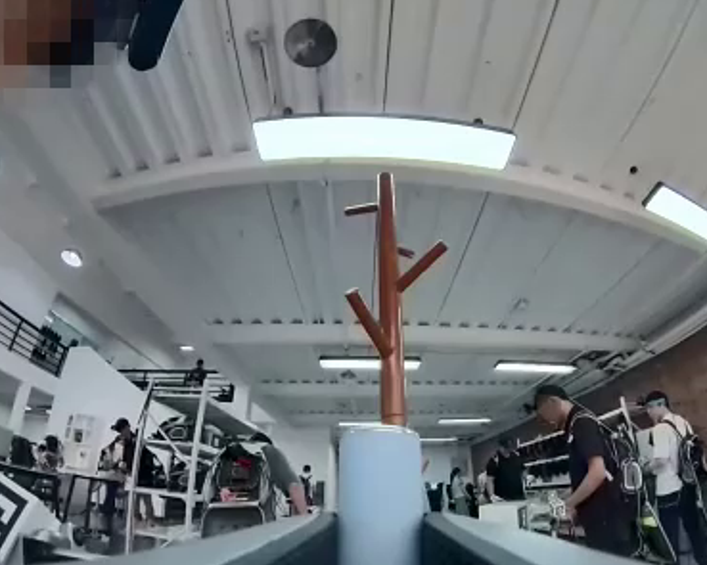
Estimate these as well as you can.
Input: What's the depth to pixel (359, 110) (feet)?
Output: 5 feet.
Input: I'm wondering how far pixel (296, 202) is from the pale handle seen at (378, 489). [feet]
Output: 7 feet.
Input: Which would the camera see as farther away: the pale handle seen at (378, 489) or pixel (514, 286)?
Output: Pixel (514, 286).
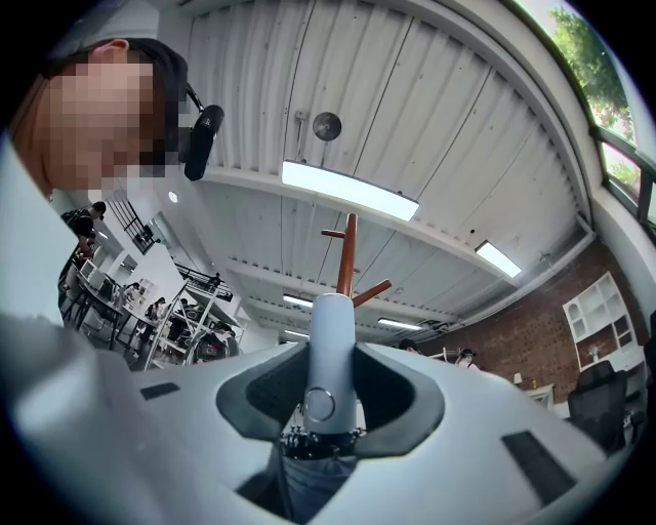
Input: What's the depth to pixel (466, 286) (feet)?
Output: 8 feet.
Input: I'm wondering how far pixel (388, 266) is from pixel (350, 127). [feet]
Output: 7 feet.
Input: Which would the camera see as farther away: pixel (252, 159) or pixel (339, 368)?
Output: Pixel (252, 159).
